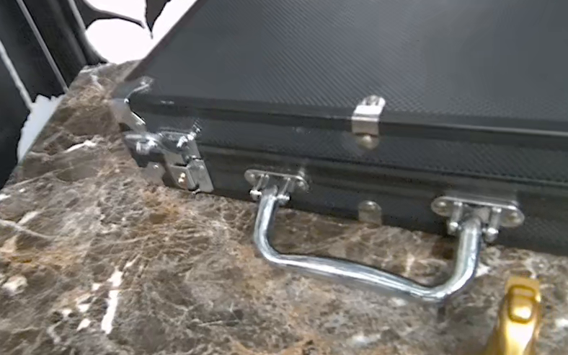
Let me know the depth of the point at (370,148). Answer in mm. 225
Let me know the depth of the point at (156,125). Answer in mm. 267
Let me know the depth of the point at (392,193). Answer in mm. 237
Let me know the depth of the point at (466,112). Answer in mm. 208
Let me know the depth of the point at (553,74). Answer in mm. 214
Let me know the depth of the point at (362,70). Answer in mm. 241
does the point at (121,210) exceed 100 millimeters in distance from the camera Yes.
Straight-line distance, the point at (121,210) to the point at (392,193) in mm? 166
